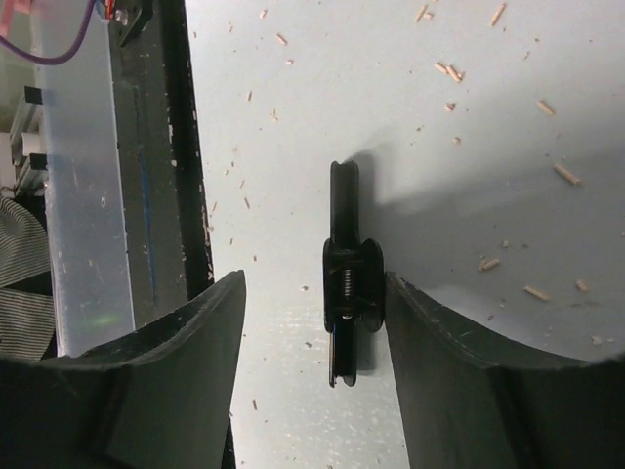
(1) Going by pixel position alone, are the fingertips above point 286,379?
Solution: Yes.
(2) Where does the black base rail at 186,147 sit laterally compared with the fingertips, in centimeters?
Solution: Close to 10.3 cm left.
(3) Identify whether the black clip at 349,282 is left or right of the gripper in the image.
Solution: It's right for the black clip at 349,282.
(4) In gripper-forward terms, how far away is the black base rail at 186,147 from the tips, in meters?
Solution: Around 0.169 m forward.
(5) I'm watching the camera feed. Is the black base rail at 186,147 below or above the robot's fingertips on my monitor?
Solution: In the picture, the black base rail at 186,147 is above the robot's fingertips.
